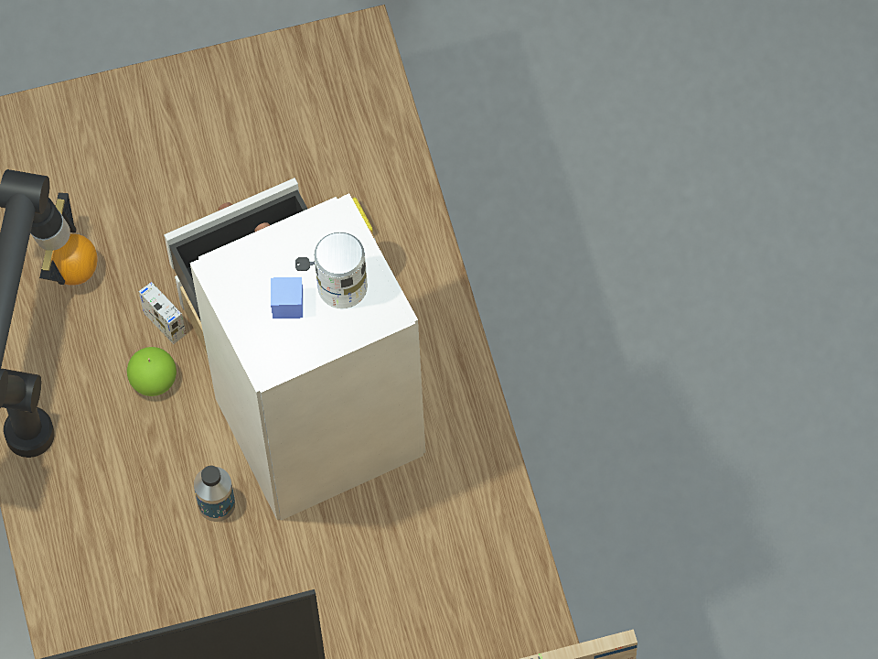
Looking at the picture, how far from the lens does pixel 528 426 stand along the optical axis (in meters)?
6.130

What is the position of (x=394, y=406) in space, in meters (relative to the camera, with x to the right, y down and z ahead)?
(-0.068, 0.119, 5.167)

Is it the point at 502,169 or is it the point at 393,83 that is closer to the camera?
the point at 393,83

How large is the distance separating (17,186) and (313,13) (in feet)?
4.762

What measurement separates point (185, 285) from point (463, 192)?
1.120 metres

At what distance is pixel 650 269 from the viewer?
6266 mm

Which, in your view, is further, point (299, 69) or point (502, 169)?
point (502, 169)

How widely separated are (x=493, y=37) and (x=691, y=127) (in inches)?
16.85

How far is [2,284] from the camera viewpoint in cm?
509.7

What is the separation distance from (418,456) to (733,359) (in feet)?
3.293

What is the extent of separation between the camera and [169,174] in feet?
18.419

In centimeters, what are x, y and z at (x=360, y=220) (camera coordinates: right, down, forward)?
(-11.7, -16.3, 502.7)

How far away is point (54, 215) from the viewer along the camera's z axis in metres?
5.284

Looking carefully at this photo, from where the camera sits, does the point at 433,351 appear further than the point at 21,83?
No

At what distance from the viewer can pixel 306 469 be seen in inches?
205.30

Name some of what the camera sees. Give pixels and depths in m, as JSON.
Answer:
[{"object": "key", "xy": [304, 264], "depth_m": 4.993}, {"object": "bottle", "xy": [214, 493], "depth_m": 5.255}]

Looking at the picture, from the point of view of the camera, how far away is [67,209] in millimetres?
5408

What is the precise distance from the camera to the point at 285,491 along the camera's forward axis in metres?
5.248
